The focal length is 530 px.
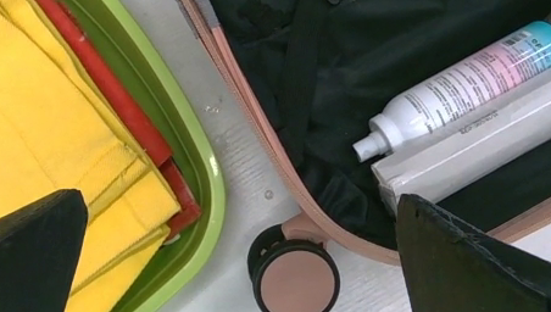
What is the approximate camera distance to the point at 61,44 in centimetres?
30.4

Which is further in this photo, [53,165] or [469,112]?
[469,112]

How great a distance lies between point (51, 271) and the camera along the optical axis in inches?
4.93

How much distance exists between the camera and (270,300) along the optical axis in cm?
33.0

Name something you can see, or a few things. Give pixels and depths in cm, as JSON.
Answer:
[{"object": "spray bottle", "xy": [474, 82], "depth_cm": 35.2}, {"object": "box", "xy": [499, 137], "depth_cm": 32.9}, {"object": "lime-green tub", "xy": [200, 173], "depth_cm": 32.3}, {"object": "caster wheel", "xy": [295, 283], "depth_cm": 33.0}]

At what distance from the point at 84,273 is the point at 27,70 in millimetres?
122

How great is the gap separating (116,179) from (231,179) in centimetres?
11.4

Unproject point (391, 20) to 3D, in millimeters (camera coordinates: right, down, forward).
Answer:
(84, -99, 383)

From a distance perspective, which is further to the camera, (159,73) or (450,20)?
(450,20)

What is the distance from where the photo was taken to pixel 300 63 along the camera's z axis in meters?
0.370

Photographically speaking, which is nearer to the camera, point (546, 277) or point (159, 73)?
point (546, 277)

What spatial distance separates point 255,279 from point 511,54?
0.225 meters

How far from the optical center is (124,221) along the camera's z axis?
0.299 m

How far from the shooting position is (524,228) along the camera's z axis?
272 mm

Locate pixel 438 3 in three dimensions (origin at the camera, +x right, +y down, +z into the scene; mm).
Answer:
(118, -111, 383)

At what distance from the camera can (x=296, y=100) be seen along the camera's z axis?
35.9cm

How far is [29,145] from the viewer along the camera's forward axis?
11.55 inches

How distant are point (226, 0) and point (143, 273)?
0.202 meters
